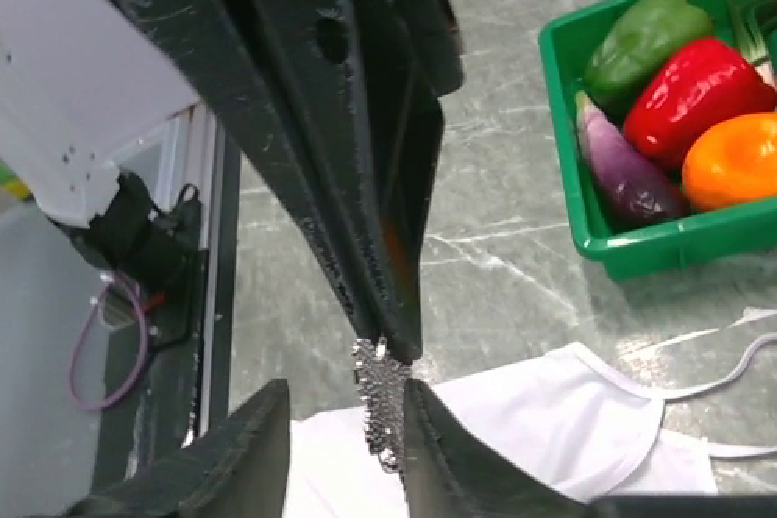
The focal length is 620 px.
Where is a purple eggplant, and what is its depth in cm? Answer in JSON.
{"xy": [640, 194], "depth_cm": 41.9}
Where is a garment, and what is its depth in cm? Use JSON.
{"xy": [560, 414], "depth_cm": 41.2}
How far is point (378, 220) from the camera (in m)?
0.15
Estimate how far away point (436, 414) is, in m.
0.12
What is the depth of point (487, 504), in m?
0.07
